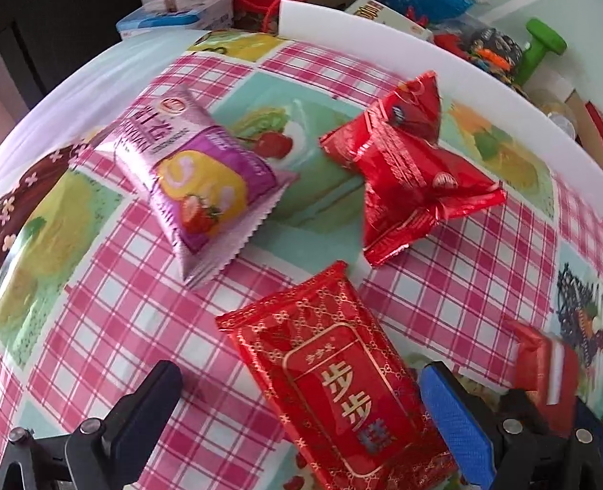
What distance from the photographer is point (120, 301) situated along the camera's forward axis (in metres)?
0.119

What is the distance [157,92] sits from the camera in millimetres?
176

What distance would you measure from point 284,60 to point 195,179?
14.4 centimetres

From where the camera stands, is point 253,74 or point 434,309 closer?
point 434,309

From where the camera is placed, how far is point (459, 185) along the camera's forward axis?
0.332 ft

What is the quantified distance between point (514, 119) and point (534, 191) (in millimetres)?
84

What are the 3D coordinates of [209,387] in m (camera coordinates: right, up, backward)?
(-0.038, -0.057, -0.107)

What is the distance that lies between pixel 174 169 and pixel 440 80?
236mm

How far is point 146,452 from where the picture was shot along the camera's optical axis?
67 millimetres

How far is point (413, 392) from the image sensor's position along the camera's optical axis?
4.17 inches

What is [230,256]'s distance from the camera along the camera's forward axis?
0.119 metres

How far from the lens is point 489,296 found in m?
0.138

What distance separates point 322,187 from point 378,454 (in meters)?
0.128

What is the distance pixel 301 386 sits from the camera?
0.331 ft

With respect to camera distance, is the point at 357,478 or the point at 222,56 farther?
the point at 222,56

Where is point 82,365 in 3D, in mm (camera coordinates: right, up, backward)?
(-103, -53, -103)

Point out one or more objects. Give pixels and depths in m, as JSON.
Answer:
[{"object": "red gold-patterned packet", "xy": [338, 398], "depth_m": 0.100}, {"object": "purple strawberry roll packet", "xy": [198, 190], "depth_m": 0.111}, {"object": "crumpled red foil bag", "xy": [411, 176], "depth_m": 0.104}]

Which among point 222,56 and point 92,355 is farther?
point 222,56
